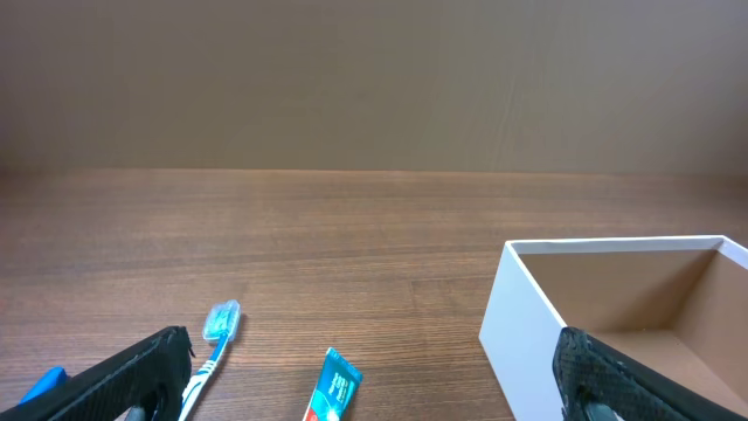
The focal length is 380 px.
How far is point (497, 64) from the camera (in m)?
0.552
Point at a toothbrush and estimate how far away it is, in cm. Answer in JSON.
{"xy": [213, 340], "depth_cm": 30.1}
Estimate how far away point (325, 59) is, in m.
0.527
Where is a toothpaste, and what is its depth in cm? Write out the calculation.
Location: (333, 392)
Edge pixels: (316, 383), (353, 396)
Size in pixels = √((353 - 316)² + (396 - 383)²) = 39 px
Actual size ≈ 2.8 cm
Depth = focal length · actual size / size in pixels = 380 · 2.8 / 39 = 27.3 cm
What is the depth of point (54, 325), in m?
0.311
